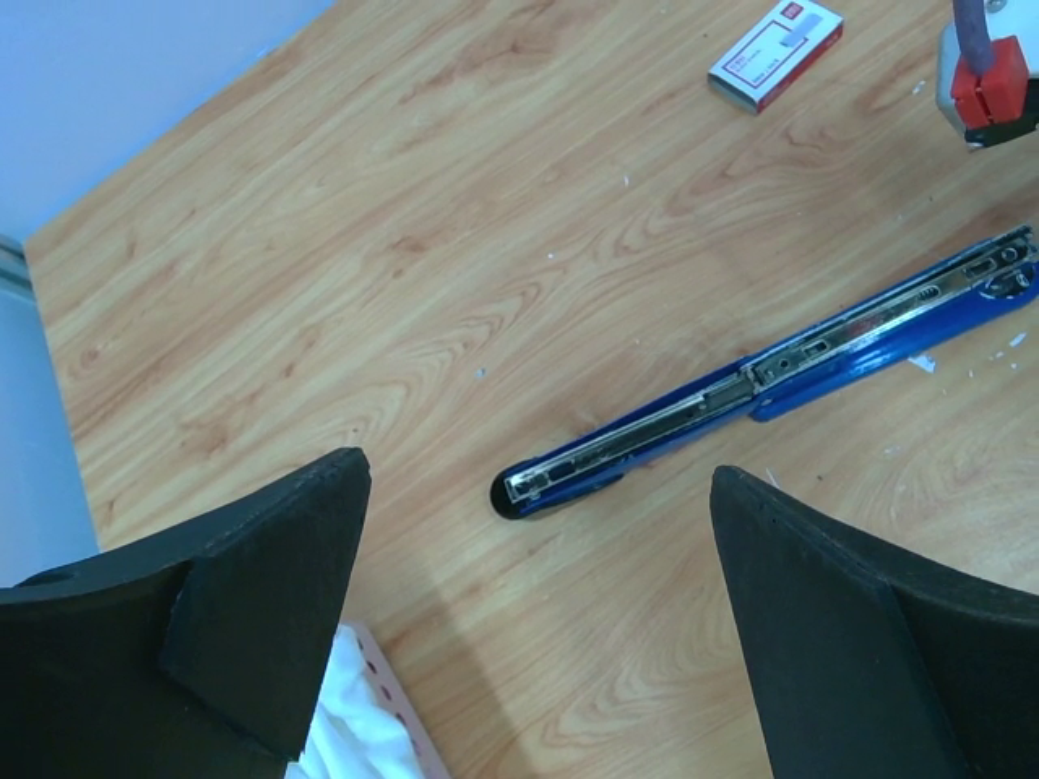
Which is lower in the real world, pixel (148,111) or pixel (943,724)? pixel (148,111)
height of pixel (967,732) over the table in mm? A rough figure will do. 255
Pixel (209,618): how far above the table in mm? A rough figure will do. 263
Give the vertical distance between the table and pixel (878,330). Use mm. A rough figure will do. 23
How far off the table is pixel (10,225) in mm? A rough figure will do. 15
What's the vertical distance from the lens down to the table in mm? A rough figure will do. 336
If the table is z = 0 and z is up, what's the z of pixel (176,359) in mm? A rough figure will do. 0
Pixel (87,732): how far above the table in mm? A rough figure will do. 280
